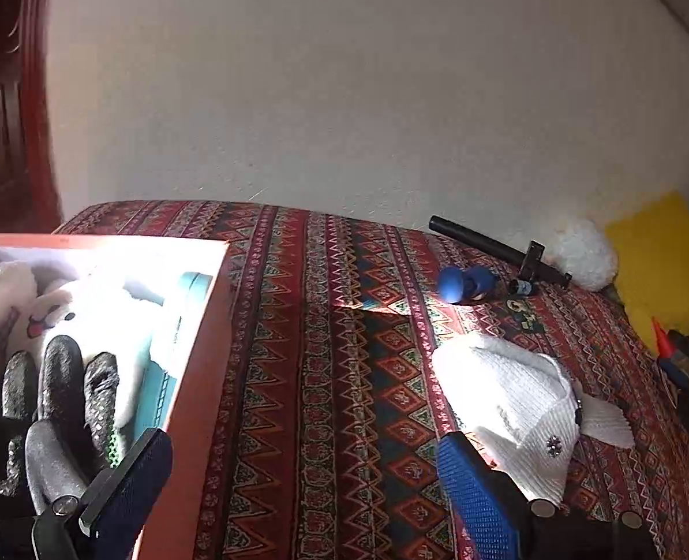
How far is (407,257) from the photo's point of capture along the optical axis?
1.888ft

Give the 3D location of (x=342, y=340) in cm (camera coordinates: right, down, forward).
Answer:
(-0.2, 6.6, 38.9)

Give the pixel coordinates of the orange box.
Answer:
(184, 433)

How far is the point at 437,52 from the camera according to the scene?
1.790 feet

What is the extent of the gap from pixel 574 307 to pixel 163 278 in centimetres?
71.1

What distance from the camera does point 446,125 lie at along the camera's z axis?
2.075ft

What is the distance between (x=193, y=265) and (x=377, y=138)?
0.50m

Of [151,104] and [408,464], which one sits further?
[151,104]

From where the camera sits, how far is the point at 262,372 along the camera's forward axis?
330 millimetres

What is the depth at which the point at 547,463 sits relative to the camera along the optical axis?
0.28 m

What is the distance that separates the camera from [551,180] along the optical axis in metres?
0.69

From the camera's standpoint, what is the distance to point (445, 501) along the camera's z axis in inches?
10.06

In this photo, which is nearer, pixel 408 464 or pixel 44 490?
pixel 44 490

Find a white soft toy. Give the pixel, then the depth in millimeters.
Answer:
[87, 318], 196 millimeters

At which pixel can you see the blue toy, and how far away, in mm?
(464, 283), 486 mm

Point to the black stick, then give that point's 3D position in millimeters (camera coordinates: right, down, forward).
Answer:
(490, 246), at (298, -75, 682)

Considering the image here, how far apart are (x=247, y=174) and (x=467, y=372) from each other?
550 millimetres

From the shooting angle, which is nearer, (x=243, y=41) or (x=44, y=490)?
(x=44, y=490)

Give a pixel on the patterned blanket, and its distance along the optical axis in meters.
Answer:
(329, 462), 0.268 meters

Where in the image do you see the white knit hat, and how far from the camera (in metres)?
(513, 404), 0.318 metres

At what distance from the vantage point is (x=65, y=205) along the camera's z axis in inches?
25.69

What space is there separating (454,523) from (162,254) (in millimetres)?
327

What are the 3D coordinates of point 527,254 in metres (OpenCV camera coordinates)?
(0.359, -0.059, 0.633)
